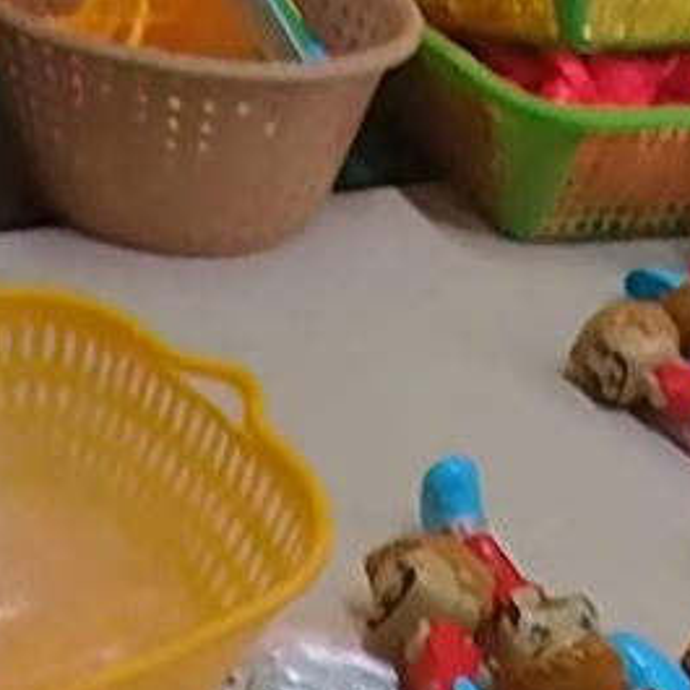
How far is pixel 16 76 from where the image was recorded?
0.743 meters

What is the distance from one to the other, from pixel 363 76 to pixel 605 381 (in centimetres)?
19.3

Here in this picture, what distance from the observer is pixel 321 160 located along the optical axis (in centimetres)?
79.1

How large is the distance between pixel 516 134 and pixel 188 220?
0.179 metres

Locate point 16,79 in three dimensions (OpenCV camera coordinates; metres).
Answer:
(-0.163, -0.131, 0.743)

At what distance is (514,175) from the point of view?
0.827 metres

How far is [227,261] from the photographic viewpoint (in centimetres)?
78.9

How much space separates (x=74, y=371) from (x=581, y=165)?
1.193 ft

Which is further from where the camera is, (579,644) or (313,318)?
(313,318)

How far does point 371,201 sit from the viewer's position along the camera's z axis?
0.863 metres

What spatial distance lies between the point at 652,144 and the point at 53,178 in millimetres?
322

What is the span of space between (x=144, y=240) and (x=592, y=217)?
0.839ft

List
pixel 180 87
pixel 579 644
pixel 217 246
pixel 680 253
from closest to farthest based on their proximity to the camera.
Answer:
pixel 579 644, pixel 180 87, pixel 217 246, pixel 680 253

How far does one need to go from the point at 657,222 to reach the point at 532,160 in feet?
0.341

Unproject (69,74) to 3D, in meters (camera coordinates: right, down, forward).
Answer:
(-0.132, -0.129, 0.719)

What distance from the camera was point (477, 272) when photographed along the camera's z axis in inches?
33.54

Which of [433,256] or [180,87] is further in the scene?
[433,256]

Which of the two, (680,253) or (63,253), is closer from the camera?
(63,253)

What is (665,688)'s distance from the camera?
0.532m

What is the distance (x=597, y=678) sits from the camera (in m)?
0.510

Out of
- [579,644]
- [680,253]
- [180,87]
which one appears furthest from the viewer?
[680,253]

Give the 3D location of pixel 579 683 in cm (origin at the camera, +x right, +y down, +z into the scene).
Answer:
(8.0, 11.6, 51.0)

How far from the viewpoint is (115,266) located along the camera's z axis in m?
0.764
